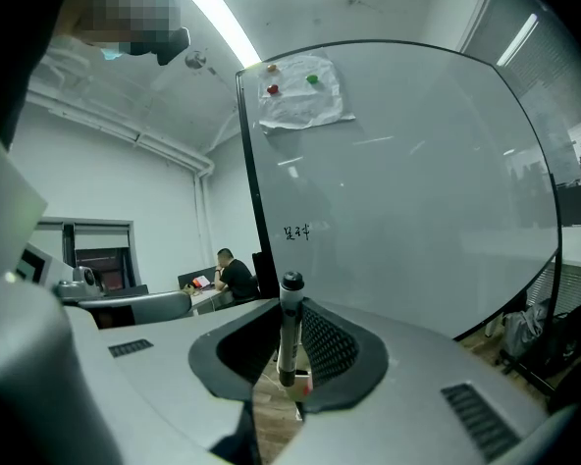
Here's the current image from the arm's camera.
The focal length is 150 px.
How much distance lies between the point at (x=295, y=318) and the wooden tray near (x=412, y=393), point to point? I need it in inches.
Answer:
This image doesn't seem to have a wooden tray in it.
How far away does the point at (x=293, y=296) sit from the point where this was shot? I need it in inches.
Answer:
I'd estimate 4.0 in.
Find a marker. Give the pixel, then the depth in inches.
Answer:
(x=290, y=328), 4.1 in
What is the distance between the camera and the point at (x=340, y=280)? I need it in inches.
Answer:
10.3 in.
